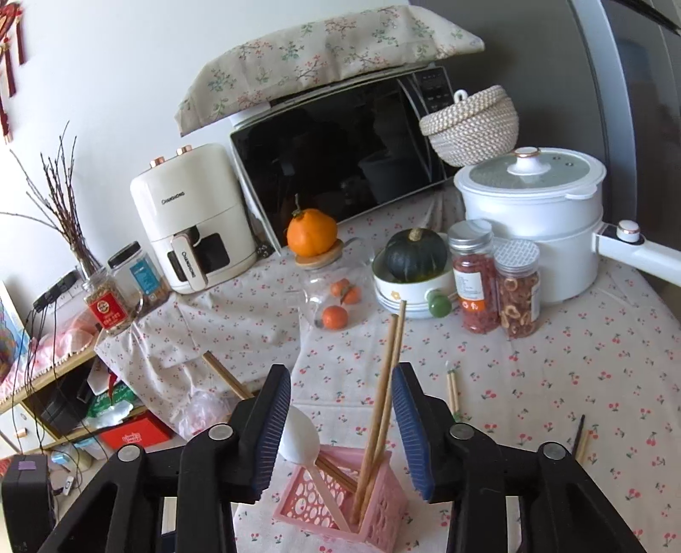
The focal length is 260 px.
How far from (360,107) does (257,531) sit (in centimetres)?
66.7

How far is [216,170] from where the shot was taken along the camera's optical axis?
0.586 m

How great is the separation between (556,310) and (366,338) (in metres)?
0.294

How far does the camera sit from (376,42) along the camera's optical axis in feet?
1.474

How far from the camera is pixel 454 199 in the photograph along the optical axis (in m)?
0.682

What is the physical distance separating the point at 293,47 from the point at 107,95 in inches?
24.20

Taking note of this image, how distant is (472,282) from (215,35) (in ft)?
2.907

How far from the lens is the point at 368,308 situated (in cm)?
54.6

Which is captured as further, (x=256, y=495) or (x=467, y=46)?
(x=467, y=46)

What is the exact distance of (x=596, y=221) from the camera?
1.020 feet

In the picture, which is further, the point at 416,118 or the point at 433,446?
the point at 416,118

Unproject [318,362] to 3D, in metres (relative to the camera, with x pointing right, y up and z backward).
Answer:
(-0.037, -0.117, -0.473)

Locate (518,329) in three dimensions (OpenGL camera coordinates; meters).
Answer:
(0.232, -0.057, -0.367)

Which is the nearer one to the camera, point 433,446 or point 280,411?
point 433,446

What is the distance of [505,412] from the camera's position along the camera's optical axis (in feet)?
0.966

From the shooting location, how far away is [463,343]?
40.5 centimetres

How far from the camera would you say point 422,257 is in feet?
1.483

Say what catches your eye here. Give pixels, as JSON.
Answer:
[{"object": "basket", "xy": [340, 502]}]
